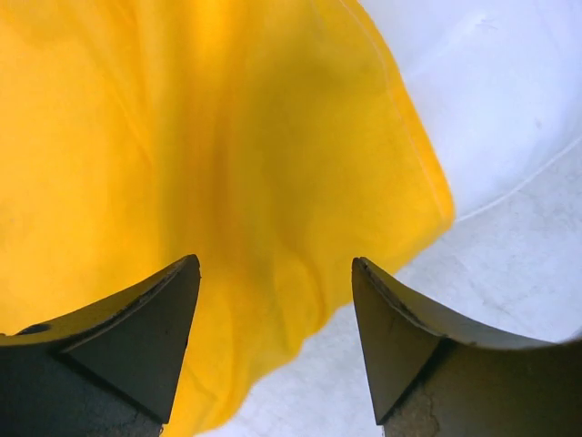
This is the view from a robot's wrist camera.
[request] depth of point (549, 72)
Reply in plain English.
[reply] 265 mm.
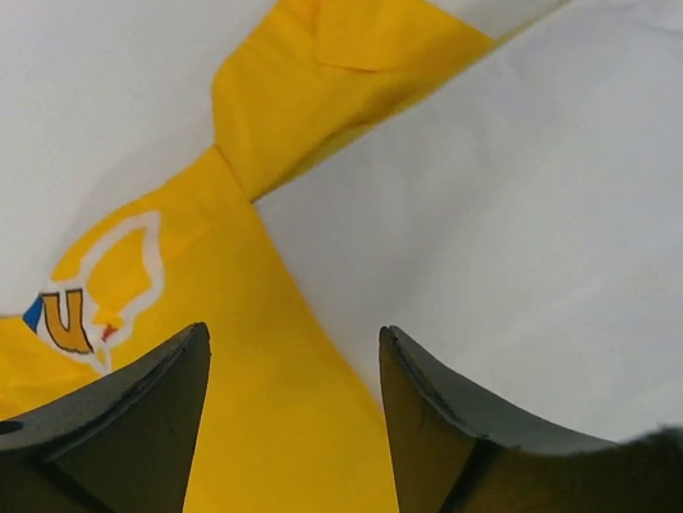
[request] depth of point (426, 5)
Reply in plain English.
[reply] 273 mm.
